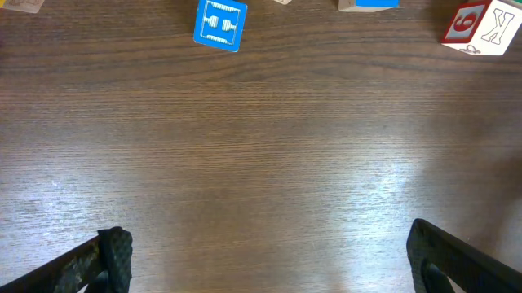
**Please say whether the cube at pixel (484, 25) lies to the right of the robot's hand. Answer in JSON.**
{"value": true}

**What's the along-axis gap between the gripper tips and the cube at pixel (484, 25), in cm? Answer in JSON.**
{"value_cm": 13.3}

